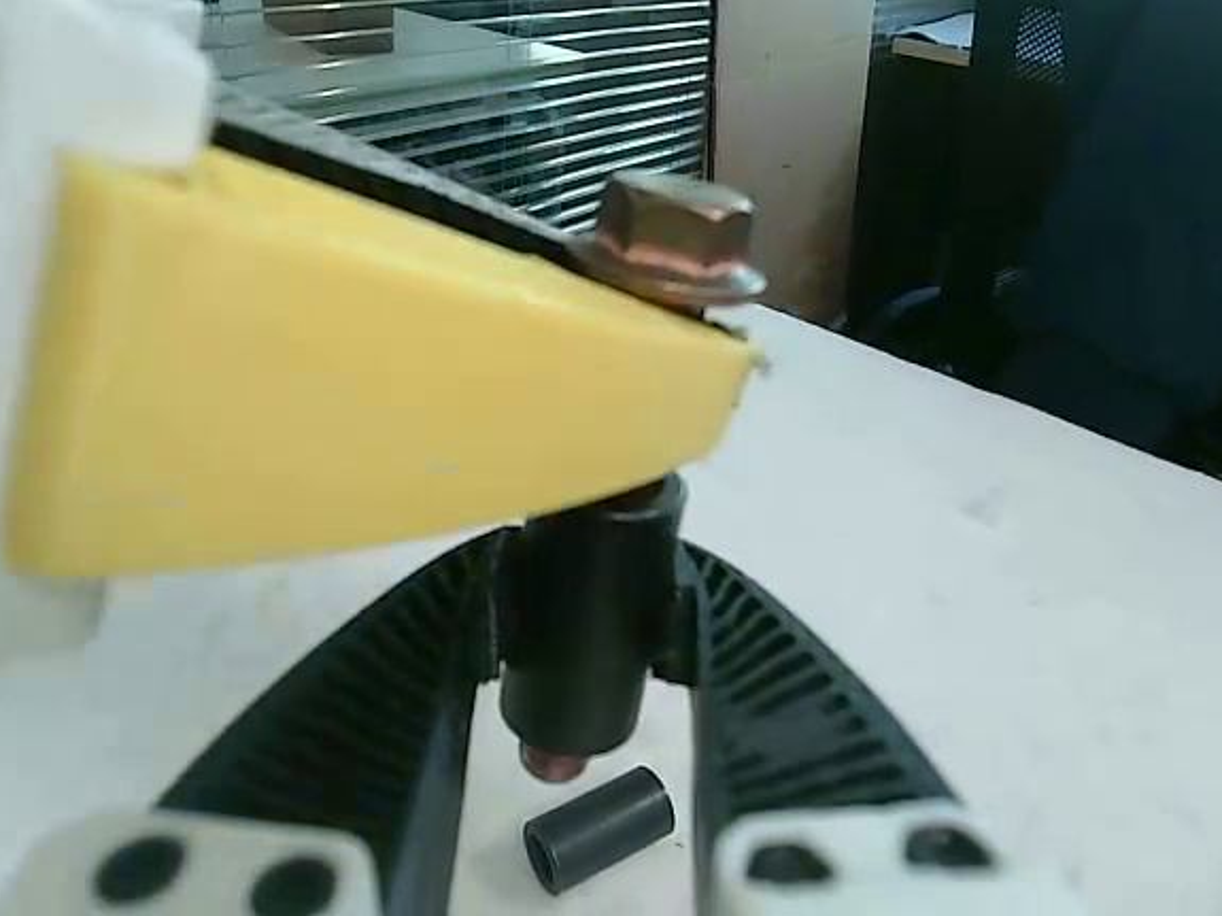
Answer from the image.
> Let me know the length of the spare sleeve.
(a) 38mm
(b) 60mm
(a)
